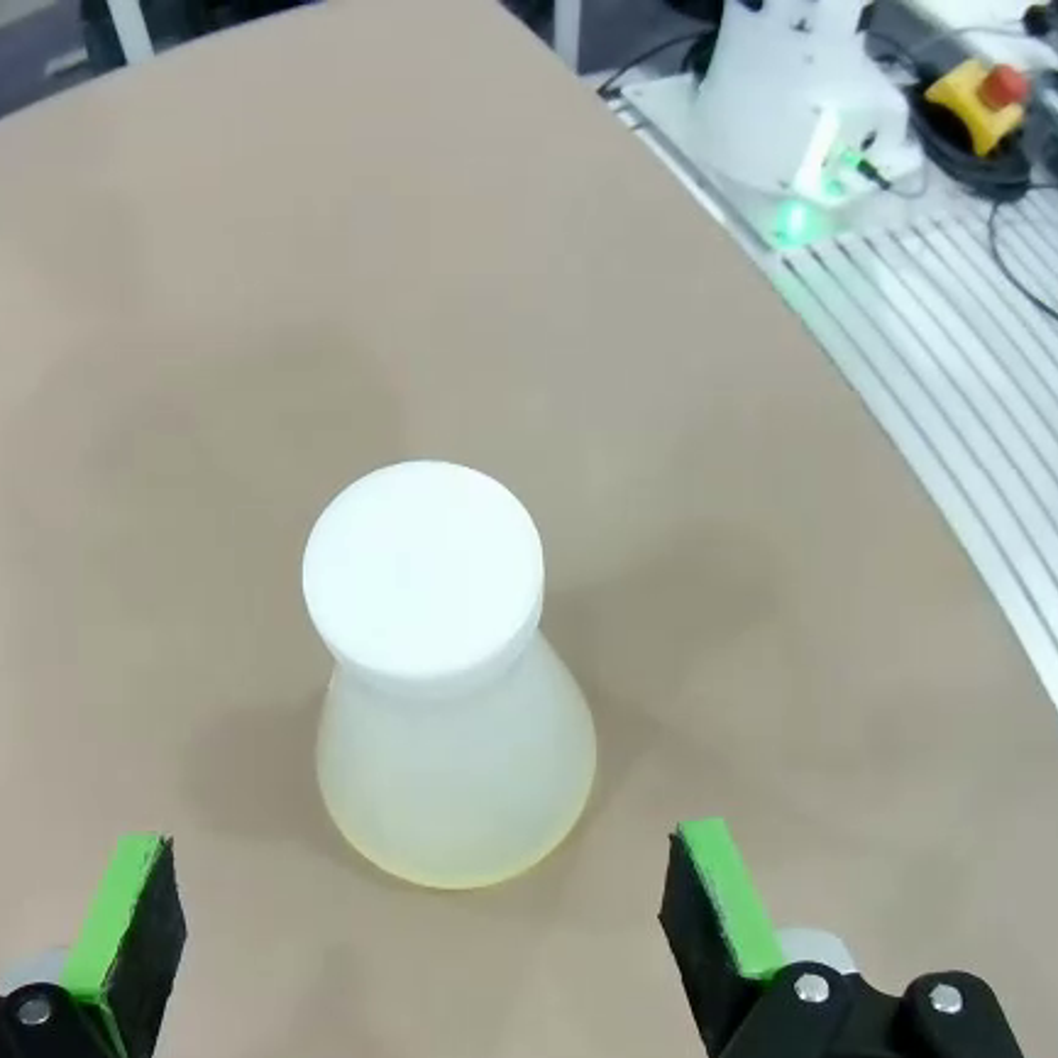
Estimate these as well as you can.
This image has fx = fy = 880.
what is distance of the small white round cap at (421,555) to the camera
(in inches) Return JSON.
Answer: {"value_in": 7.2}
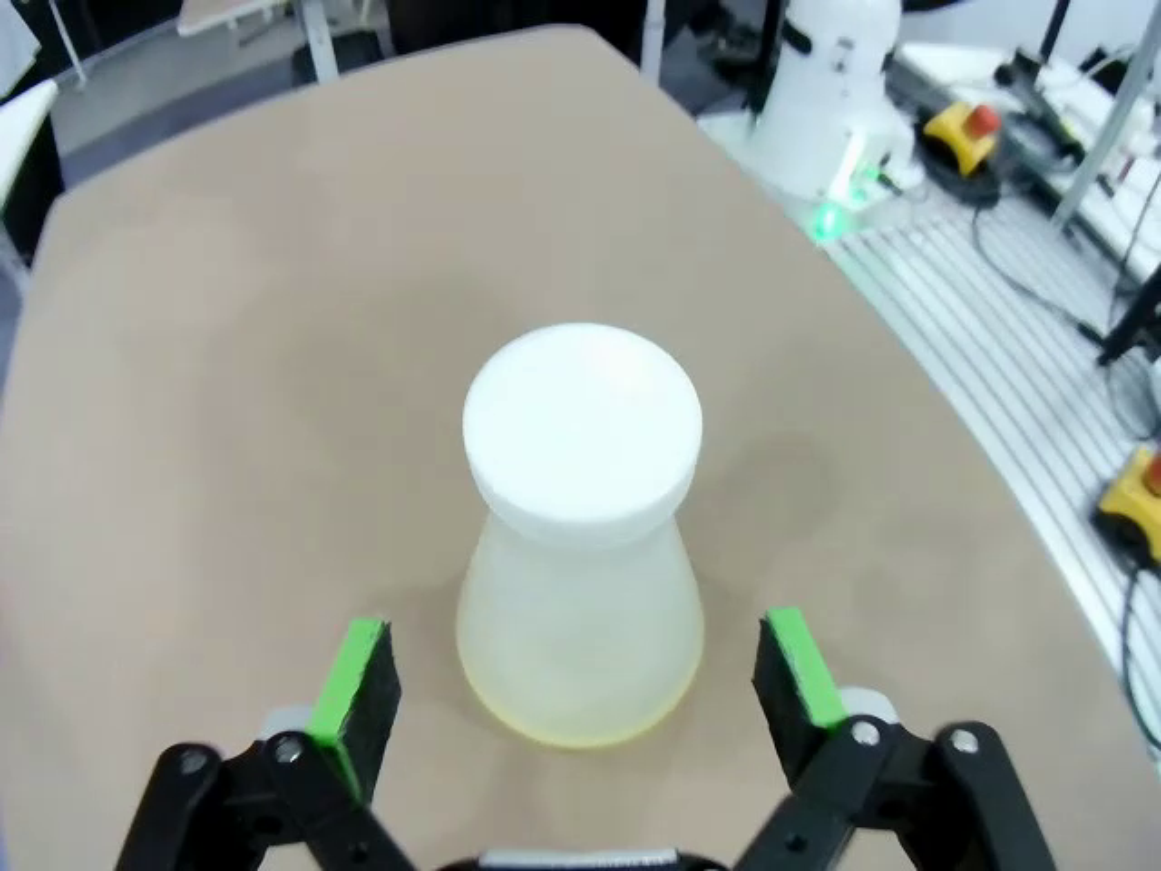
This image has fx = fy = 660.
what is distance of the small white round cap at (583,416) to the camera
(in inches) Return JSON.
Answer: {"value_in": 5.3}
